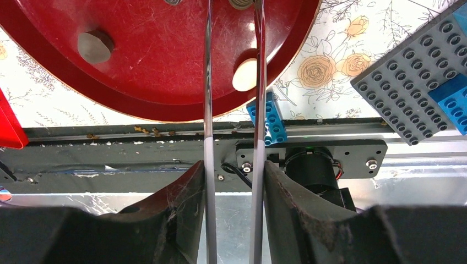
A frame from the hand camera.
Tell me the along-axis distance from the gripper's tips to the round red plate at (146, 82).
approximately 14.5 centimeters
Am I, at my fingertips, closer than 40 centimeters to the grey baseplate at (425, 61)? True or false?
true
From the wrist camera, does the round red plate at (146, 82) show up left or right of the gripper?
left
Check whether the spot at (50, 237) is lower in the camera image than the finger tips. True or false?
true
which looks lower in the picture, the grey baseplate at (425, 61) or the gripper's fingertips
the gripper's fingertips
